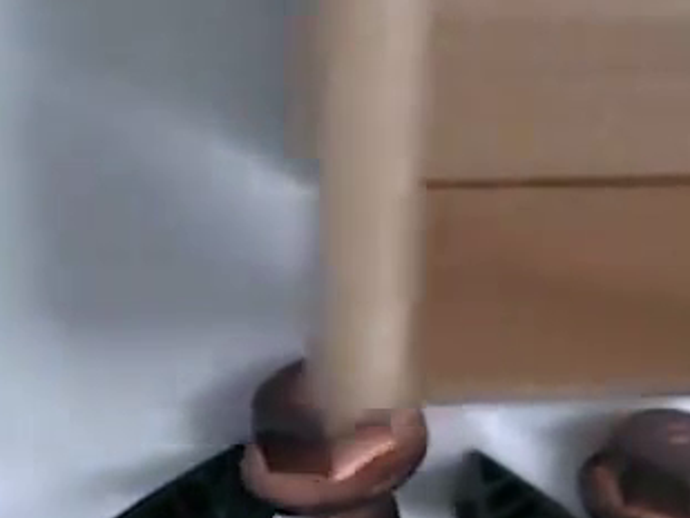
Operator: Now find how far point (494, 56) is from point (233, 68).
A) 7 centimetres
B) 3 centimetres
C) 4 centimetres
Robot: B
Operator: Now find how far point (570, 181) is from point (260, 14).
A) 4 centimetres
B) 12 centimetres
C) 7 centimetres
D) 22 centimetres
Robot: A
Operator: Now find how far point (219, 481) is from point (454, 119).
A) 5 centimetres
B) 11 centimetres
C) 2 centimetres
Robot: A
Operator: What distance is point (494, 56) from the camera at?
A) 4 centimetres
B) 19 centimetres
C) 7 centimetres
D) 11 centimetres
Robot: D
